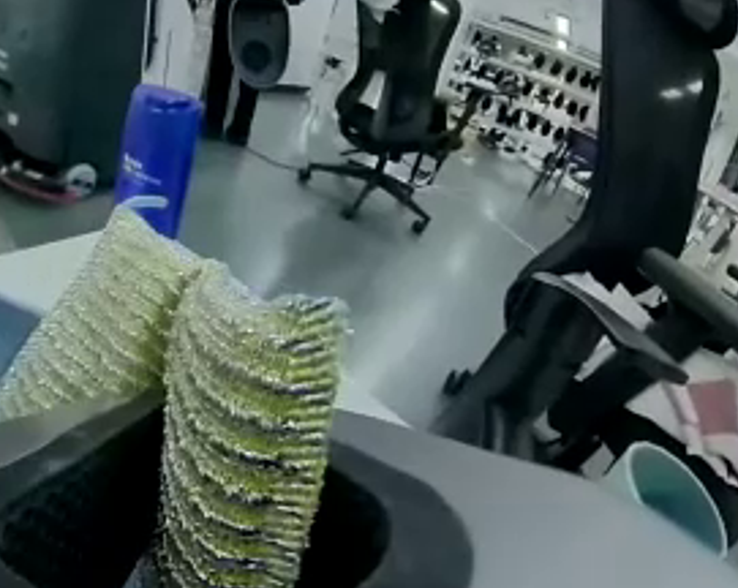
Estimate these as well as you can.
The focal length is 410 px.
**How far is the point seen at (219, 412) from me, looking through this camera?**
About 8 cm.

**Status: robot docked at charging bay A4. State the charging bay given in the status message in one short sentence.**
The robot is docked at charging bay A4.

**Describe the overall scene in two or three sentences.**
The view shows an indoor workspace with a shiny grey floor, black office chairs on wheeled bases and shelves holding many dark items in the background. In the foreground, two yellow-green, ridged, textured pieces rise from a dark mount, with a blue bottle standing behind them on a light surface.

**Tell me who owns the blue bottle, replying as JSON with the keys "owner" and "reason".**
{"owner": null, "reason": "The photo doesn't show who owns the bottle, so I can't tell."}

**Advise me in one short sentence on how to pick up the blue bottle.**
Grip it gently around the middle and keep it upright so it doesn't tip or spill.

